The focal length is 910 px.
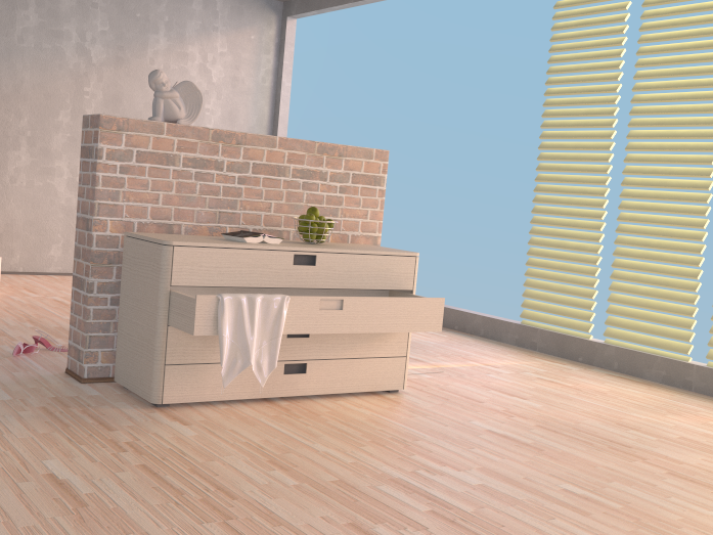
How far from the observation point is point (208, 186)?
3.77m

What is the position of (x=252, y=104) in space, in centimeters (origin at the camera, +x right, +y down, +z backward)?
(-92, -142, -793)

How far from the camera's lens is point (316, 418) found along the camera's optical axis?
3343mm

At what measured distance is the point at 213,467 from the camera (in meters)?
2.65

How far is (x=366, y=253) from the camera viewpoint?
3718 mm

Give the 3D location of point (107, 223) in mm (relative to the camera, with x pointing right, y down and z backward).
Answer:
(-977, -173, -3535)

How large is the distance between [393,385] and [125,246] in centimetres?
127

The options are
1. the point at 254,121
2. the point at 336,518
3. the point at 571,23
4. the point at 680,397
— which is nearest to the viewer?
the point at 336,518

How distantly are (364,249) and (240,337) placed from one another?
846 mm

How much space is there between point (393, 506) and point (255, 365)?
3.06ft

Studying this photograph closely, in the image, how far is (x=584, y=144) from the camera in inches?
208

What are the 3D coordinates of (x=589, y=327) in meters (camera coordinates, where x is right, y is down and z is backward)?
(1.33, 0.34, -5.21)

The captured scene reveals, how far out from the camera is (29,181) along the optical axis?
6889mm

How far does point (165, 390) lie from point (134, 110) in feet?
14.9

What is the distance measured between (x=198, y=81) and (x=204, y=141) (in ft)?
13.4

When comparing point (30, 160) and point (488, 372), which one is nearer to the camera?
point (488, 372)

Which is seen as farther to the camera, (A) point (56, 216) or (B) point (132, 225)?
(A) point (56, 216)

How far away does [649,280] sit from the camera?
4.89m

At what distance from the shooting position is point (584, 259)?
17.2 ft

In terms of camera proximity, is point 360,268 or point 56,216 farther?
point 56,216

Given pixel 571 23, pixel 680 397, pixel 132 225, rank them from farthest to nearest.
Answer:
1. pixel 571 23
2. pixel 680 397
3. pixel 132 225

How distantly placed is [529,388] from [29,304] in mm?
3053

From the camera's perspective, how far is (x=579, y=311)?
5.28 m
